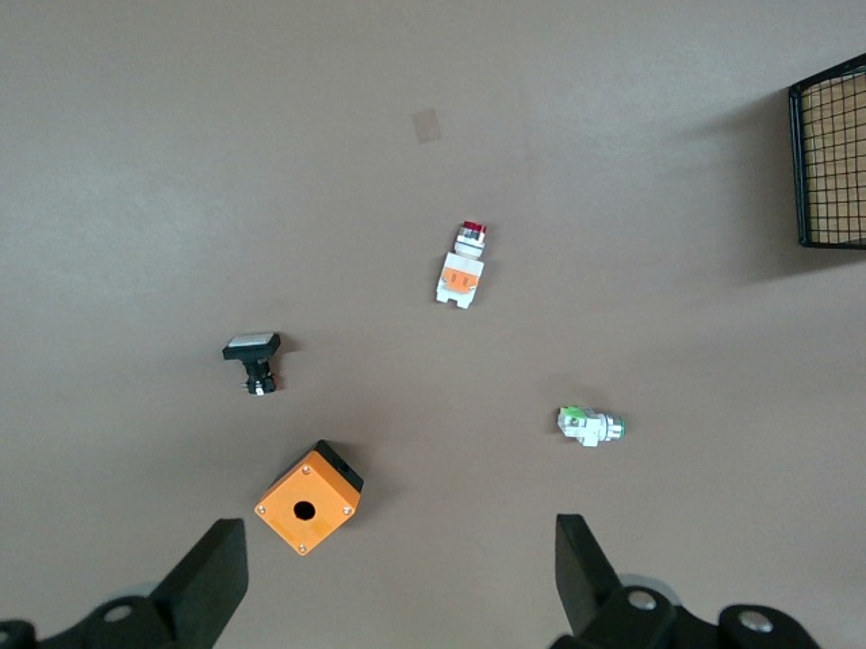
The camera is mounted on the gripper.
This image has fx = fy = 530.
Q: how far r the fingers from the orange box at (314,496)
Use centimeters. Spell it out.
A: thirty-eight centimetres
